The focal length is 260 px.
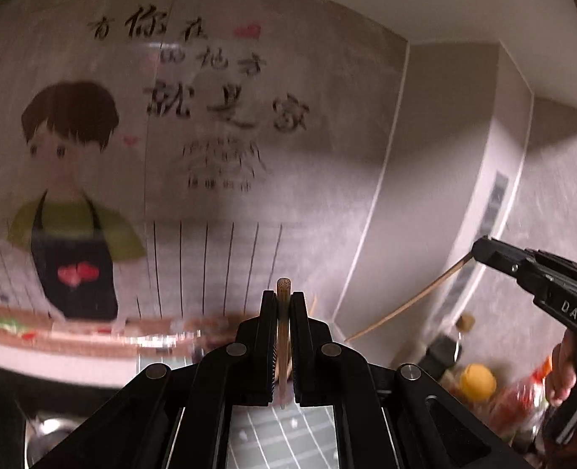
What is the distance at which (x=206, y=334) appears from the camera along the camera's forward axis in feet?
1.570

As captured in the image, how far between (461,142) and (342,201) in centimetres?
23.2

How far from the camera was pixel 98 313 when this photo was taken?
365mm

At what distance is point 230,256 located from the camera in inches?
16.55

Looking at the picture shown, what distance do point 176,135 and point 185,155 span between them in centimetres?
3.1

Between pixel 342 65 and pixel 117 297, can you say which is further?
pixel 117 297

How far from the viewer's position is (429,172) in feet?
1.183

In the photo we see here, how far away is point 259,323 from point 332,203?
1.223ft

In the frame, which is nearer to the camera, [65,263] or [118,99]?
[118,99]

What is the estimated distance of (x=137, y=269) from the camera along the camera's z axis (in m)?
0.363

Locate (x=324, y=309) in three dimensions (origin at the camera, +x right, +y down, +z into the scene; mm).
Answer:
(83, 173, 578)

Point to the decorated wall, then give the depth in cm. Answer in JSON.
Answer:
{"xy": [205, 181], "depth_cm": 34.7}

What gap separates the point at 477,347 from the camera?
0.416 metres

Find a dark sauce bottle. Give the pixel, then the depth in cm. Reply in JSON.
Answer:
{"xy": [444, 350], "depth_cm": 36.8}

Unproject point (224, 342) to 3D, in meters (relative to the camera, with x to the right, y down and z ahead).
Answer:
(-0.132, 0.227, 0.500)

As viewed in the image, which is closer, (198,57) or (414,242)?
(198,57)

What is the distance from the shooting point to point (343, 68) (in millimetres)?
338

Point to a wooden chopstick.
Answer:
[282, 337]

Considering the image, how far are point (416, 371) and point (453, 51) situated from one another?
1.479ft

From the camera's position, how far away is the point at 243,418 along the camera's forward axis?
0.381m
